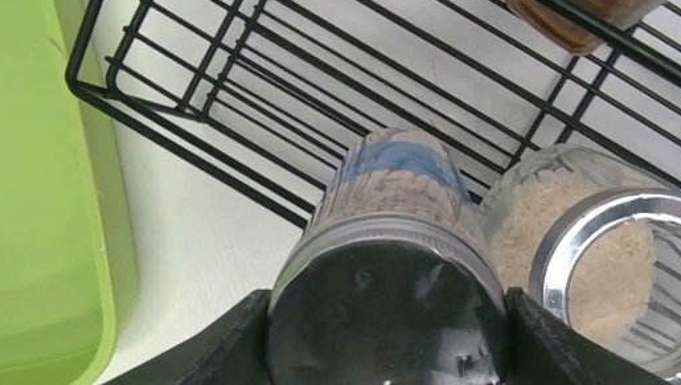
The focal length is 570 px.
Estimate how far from the lens point (85,360) is. Answer in millimetres.
436
Pick the nearer of point (355,332) and point (103,188).
point (355,332)
How far apart are point (3,11) and point (103,188) in real space, point to point, in millimetres?
185
Depth of point (29,12) from the viewer, in millimetres?
461
